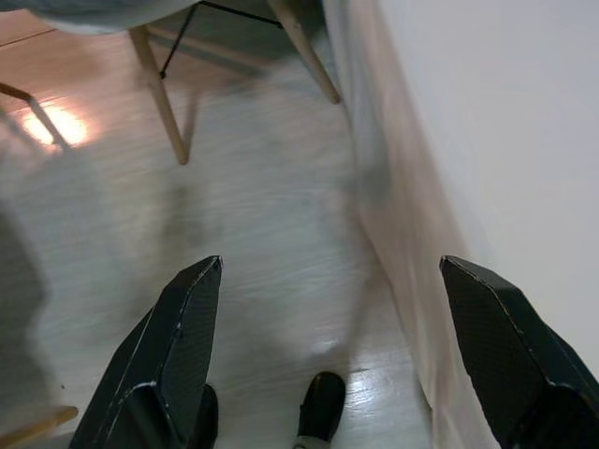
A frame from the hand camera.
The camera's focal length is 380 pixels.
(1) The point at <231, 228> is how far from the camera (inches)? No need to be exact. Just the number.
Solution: 33
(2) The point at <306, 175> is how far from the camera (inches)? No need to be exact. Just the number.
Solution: 32
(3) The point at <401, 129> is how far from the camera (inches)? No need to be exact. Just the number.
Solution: 13
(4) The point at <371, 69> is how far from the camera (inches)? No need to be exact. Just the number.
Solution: 14
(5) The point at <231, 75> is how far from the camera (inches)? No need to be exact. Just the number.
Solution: 36
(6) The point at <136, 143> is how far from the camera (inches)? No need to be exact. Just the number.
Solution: 36
